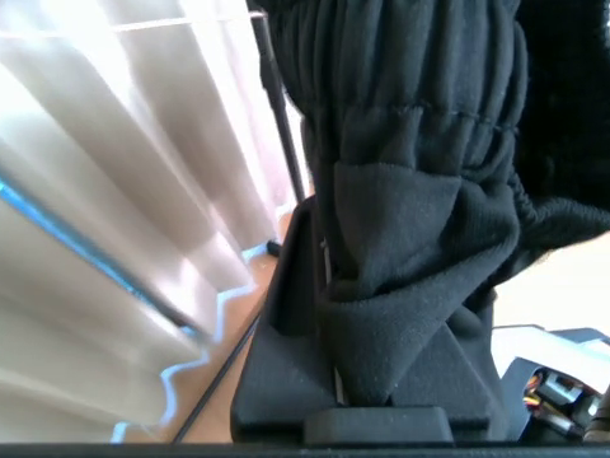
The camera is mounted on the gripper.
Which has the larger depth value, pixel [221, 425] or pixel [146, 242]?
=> Pixel [221, 425]
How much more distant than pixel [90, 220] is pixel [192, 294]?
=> Roughly 366 mm
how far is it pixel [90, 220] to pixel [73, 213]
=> Roughly 39 mm
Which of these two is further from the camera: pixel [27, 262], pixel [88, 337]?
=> Pixel [88, 337]
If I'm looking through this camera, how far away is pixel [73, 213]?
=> Roughly 700 mm
